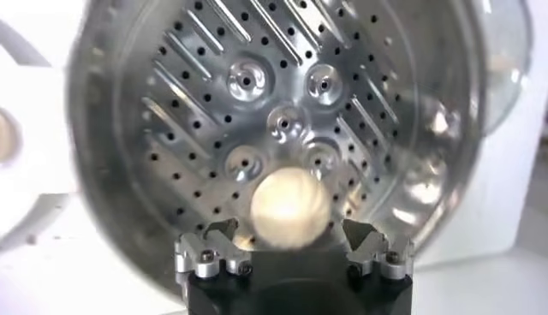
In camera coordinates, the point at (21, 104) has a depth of 0.315 meters.
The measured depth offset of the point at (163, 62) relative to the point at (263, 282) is 0.082 meters.
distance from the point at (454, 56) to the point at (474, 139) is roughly 0.070 meters
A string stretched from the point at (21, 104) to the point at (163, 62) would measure 0.220 meters.
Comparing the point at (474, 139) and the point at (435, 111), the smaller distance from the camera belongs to the point at (474, 139).
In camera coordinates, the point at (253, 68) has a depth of 0.239 meters.
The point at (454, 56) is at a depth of 0.227 meters.
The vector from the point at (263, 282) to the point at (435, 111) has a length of 0.226 meters.
